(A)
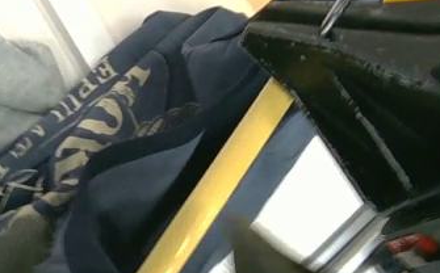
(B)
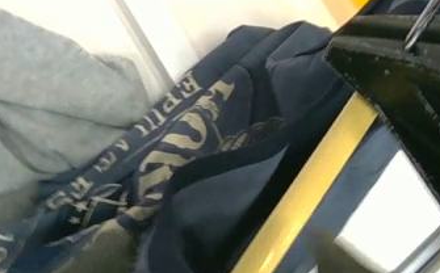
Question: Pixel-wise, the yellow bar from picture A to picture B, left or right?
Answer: Right

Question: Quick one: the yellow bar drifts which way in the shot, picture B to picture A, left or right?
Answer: Left

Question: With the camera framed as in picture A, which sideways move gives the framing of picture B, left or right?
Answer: Left

